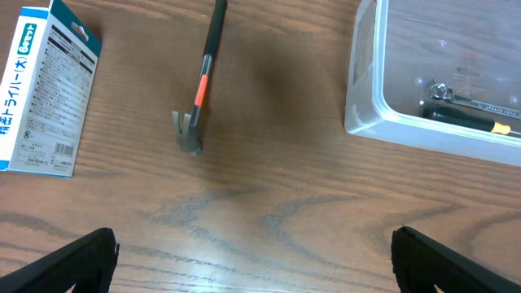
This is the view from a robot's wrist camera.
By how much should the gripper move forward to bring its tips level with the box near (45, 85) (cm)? 14.7 cm
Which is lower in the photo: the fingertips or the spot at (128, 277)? The spot at (128, 277)
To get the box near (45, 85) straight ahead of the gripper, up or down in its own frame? Up
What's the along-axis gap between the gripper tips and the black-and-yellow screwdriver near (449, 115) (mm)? 216 mm
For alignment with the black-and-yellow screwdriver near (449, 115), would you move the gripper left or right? Right
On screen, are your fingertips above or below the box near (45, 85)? Below
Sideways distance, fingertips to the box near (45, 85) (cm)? Left by 18.0 cm
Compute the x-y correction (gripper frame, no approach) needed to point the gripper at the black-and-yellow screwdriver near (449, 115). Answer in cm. Right by 21.6 cm and down by 2.7 cm
